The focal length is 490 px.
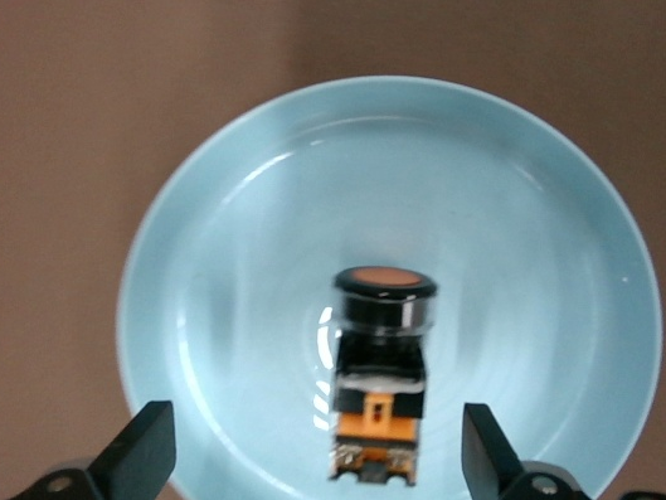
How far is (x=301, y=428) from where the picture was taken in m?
0.188

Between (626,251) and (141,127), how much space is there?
0.173 meters

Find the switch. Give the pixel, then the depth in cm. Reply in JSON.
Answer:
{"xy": [380, 368], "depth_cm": 15.0}

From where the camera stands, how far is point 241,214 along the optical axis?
0.173m

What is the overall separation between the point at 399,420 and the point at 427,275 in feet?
0.164

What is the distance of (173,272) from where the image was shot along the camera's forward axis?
0.176 m

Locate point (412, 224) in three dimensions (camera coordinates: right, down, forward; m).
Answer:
(0.027, -0.009, 0.168)

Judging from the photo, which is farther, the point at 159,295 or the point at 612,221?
the point at 159,295

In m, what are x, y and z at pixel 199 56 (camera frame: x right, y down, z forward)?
(-0.047, -0.068, 0.172)

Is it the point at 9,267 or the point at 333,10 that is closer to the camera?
the point at 333,10

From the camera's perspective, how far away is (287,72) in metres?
0.170

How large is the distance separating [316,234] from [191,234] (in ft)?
0.144

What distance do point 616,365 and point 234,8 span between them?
182mm

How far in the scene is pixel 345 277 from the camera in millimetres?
160

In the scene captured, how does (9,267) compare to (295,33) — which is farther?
(9,267)

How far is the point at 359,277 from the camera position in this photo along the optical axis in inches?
6.24

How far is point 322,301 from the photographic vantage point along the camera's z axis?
0.578 feet

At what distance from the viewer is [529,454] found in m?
0.182
